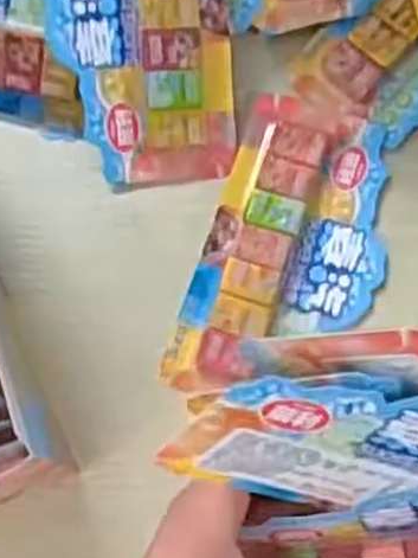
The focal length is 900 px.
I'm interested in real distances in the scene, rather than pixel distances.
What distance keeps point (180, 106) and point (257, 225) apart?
0.208ft

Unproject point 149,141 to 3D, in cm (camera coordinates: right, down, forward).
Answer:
(-2.7, -6.2, 41.9)

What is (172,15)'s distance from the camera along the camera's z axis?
1.343 feet

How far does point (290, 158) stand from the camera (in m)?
0.418

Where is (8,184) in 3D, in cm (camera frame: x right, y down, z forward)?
(-9.2, -4.3, 42.1)

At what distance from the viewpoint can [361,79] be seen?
0.425 meters

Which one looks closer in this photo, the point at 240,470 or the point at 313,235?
the point at 240,470

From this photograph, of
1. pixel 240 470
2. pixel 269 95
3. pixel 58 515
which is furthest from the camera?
pixel 269 95

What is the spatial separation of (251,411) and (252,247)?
0.161 meters

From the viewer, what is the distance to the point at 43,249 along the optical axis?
419 mm

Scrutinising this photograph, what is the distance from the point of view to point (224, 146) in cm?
42.7

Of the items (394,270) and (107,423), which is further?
(394,270)

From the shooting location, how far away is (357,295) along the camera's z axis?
1.334ft

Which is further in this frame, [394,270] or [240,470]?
[394,270]

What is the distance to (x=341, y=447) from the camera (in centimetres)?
27.3

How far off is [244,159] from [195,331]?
0.085 metres

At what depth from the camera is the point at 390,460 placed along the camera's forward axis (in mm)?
279

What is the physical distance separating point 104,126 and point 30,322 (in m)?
0.096

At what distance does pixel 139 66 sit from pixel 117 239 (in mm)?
77

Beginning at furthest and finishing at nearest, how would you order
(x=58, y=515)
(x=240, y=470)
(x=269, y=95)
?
(x=269, y=95) → (x=58, y=515) → (x=240, y=470)

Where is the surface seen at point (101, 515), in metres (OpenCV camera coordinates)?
(-0.048, 0.104, 0.391)

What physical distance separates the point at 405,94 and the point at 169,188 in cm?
11.8

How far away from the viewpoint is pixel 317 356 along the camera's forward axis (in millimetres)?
263
